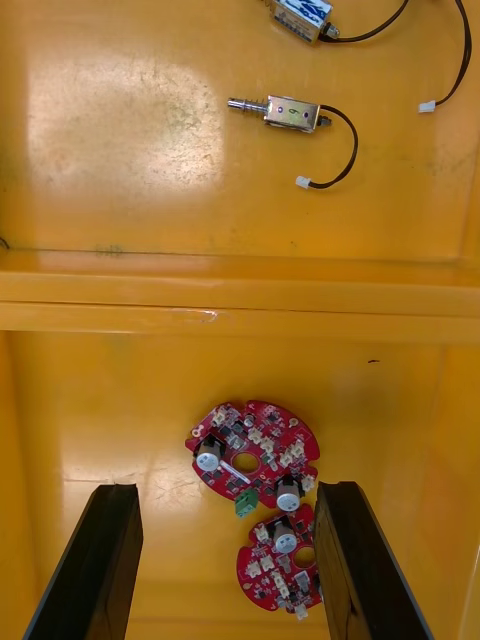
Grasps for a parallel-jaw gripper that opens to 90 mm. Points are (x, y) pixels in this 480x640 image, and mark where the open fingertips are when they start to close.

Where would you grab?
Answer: [[264, 145], [279, 79]]

